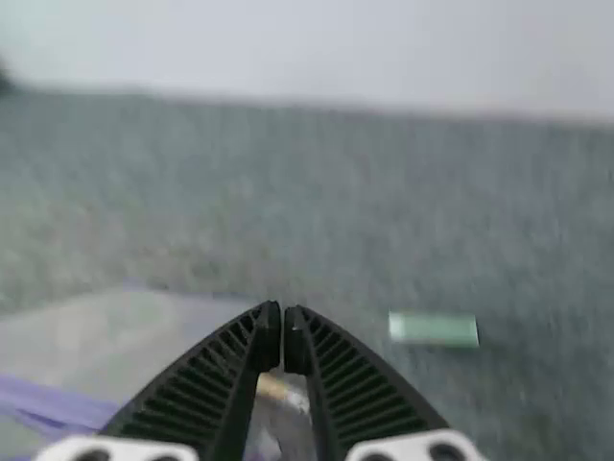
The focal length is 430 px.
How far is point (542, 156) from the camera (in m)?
0.412
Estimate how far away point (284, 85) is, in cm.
47.5
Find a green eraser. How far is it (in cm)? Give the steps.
Pixel: (455, 330)
Edge pixels: (388, 328), (476, 331)
Size in pixels = √((476 - 388)² + (331 - 328)²) = 88 px
True size ≈ 6.1 cm
Distance from the camera = focal length · true size / size in pixels = 430 · 6.1 / 88 = 29.8 cm
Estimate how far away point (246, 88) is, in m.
0.488
